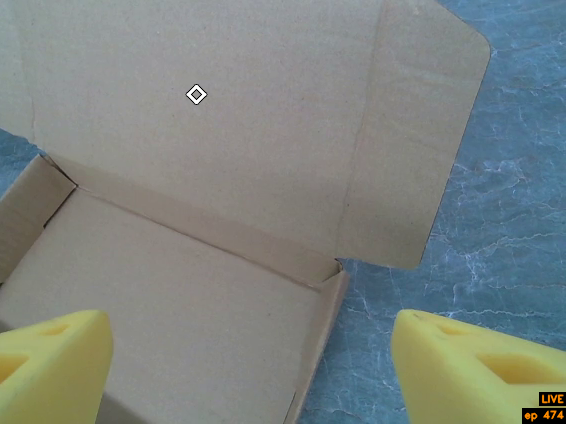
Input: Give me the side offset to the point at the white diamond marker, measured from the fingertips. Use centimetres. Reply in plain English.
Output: Around 3.3 cm to the left.
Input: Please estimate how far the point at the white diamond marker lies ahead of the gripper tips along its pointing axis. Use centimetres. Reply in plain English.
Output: About 16.5 cm.
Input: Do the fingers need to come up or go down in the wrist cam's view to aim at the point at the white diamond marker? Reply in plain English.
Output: Move up in the image.
